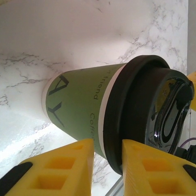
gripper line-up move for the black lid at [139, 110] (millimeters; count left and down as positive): [-17, -24]
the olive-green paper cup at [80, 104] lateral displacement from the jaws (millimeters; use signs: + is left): 19
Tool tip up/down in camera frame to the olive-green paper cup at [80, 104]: up
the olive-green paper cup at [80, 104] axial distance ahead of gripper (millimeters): 25
